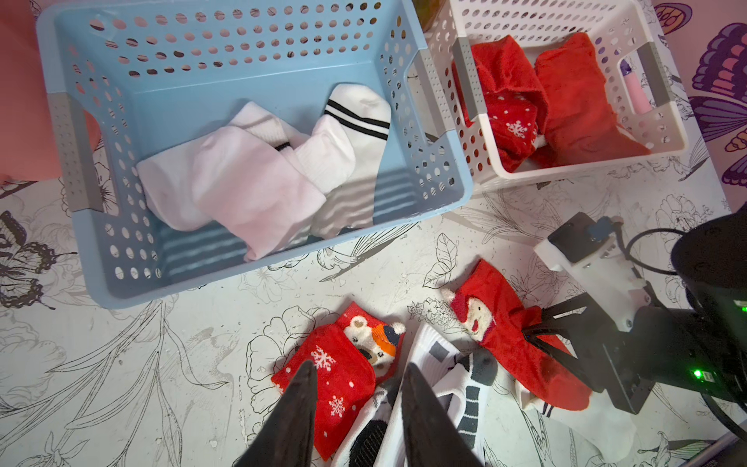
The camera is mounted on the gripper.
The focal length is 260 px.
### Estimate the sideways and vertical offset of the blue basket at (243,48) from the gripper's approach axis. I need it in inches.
Shift 4.6 in left and 4.7 in up.

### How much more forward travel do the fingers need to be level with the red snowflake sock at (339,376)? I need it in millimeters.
96 mm more.

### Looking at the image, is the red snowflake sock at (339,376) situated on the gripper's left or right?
Left.

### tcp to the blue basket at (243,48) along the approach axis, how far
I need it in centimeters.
The blue basket at (243,48): 24.5 cm.

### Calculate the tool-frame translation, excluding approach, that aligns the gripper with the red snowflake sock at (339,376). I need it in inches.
It's 0.8 in left and 5.3 in down.

